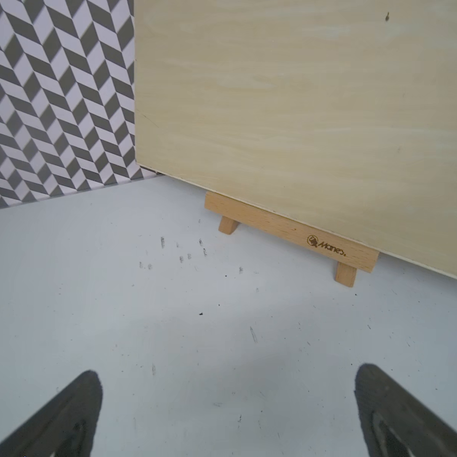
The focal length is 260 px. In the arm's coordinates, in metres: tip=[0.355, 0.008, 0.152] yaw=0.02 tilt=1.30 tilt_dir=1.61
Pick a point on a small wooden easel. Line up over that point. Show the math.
Small wooden easel: at (356, 258)
Going straight down, the gripper lands: below the picture
Error right in the picture: about 0.137 m
Error up in the picture: about 0.136 m
Picture right, in the arm's axes = (cos(yaw), sin(yaw)) = (cos(0.02), sin(0.02)) = (1.000, 0.020)
Picture up, in the arm's axes = (-sin(yaw), cos(yaw)) = (-0.020, 1.000)
Move = error right * picture right + error up * picture up = 0.137 * (1.000, 0.020) + 0.136 * (-0.020, 1.000) = (0.134, 0.139) m
New position = tip + move = (0.355, 0.008) + (0.134, 0.139) = (0.489, 0.147) m
Distance to move = sqrt(0.134^2 + 0.139^2) = 0.193 m
Lined up before moving (within 0.02 m)? 0.193 >= 0.02, so no
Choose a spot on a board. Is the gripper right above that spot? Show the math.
Board: at (368, 118)
Going straight down, the gripper lands: below the picture
Error right in the picture: about 0.133 m
Error up in the picture: about 0.181 m
Picture right, in the arm's axes = (cos(yaw), sin(yaw)) = (cos(0.02), sin(0.02)) = (1.000, 0.020)
Picture up, in the arm's axes = (-sin(yaw), cos(yaw)) = (-0.020, 1.000)
Move = error right * picture right + error up * picture up = 0.133 * (1.000, 0.020) + 0.181 * (-0.020, 1.000) = (0.129, 0.184) m
New position = tip + move = (0.355, 0.008) + (0.129, 0.184) = (0.484, 0.192) m
Distance to move = sqrt(0.129^2 + 0.184^2) = 0.225 m
Lined up (within 0.02 m)? 0.225 >= 0.02, so no
